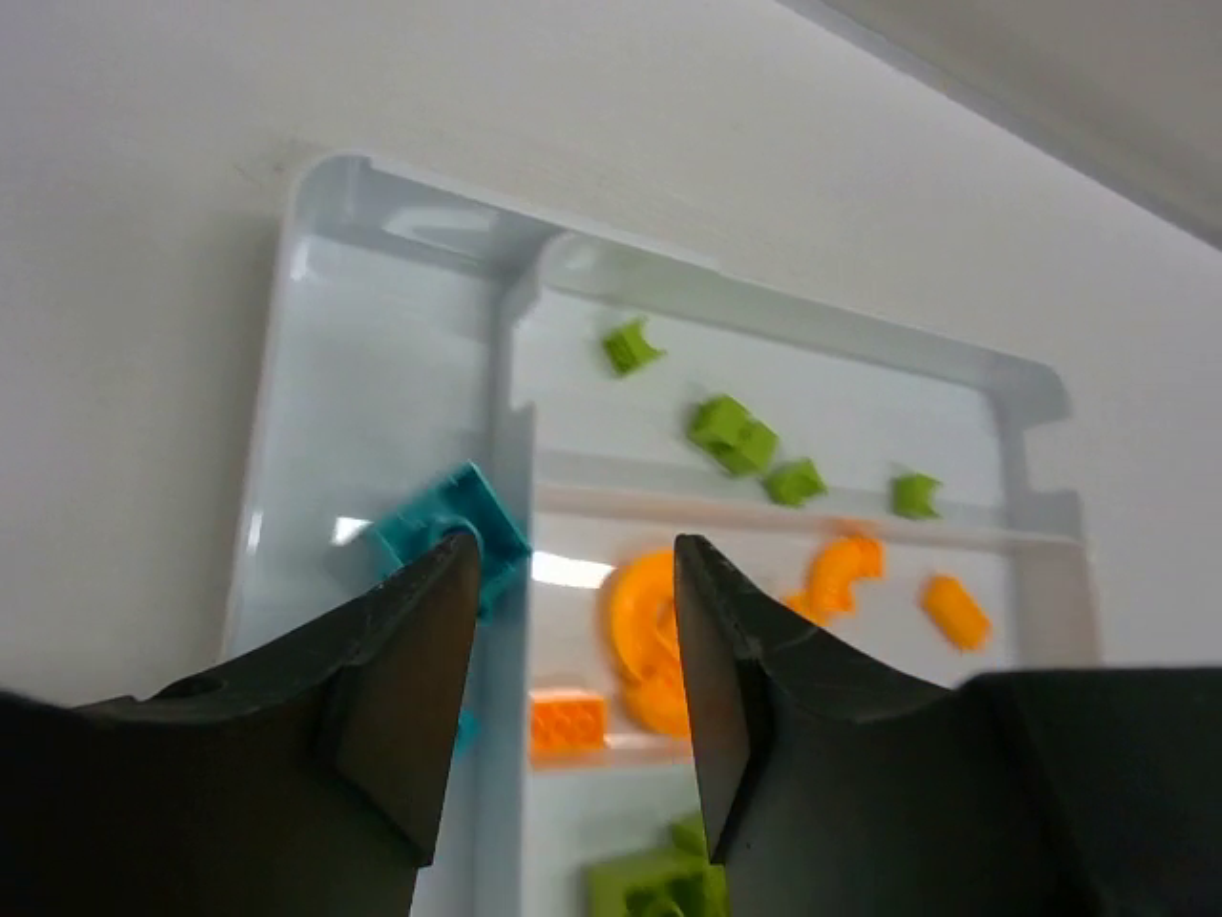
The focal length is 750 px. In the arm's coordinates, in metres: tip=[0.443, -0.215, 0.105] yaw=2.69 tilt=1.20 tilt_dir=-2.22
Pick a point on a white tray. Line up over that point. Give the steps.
White tray: pixel (443, 316)
Going straight down, the gripper lands at: (505, 578)
Gap right in the image ≈ -0.011 m
Gap up in the image ≈ 0.089 m
Image right, in the arm's axes = (cos(yaw), sin(yaw)) = (cos(2.69), sin(2.69)) = (-0.900, 0.436)
Image up, in the arm's axes = (-sin(yaw), cos(yaw)) = (-0.436, -0.900)
Move = gap right × image right + gap up × image up = -0.011 × (-0.900, 0.436) + 0.089 × (-0.436, -0.900) = (-0.029, -0.085) m
Goal = tip + move = (0.443, -0.215) + (-0.029, -0.085) = (0.414, -0.300) m
Length of the move = √((-0.029)² + (-0.085)²) = 0.090 m
Lined up to begin with (within 0.02 m)? 0.090 ≥ 0.02, so no
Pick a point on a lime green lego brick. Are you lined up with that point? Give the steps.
Lime green lego brick: pixel (795, 482)
Going straight down, the gripper lands at: (505, 578)
Gap right in the image ≈ 0.124 m
Gap up in the image ≈ 0.045 m
Image right, in the arm's axes = (cos(yaw), sin(yaw)) = (cos(2.69), sin(2.69)) = (-0.900, 0.436)
Image up, in the arm's axes = (-sin(yaw), cos(yaw)) = (-0.436, -0.900)
Move = gap right × image right + gap up × image up = 0.124 × (-0.900, 0.436) + 0.045 × (-0.436, -0.900) = (-0.131, 0.014) m
Goal = tip + move = (0.443, -0.215) + (-0.131, 0.014) = (0.312, -0.201) m
Length of the move = √((-0.131)² + 0.014²) = 0.132 m
Lined up (within 0.02 m)? 0.132 ≥ 0.02, so no
